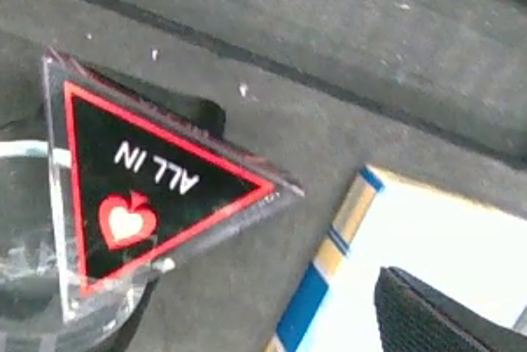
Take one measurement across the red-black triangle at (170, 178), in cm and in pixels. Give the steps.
True span: about 4.4 cm
Endpoints: (72, 187), (254, 172)
Span in the image = sqrt((254 - 72)^2 + (187 - 172)^2) = 183 px
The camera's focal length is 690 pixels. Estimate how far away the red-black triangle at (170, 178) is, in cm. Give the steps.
Distance = focal length * true span / span in the image = 690 * 4.4 / 183 = 16.6 cm
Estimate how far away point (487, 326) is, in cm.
10.6
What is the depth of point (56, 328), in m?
0.194
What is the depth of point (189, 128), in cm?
16.4
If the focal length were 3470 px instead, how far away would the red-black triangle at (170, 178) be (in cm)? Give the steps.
Distance = focal length * true span / span in the image = 3470 * 4.4 / 183 = 83.4 cm
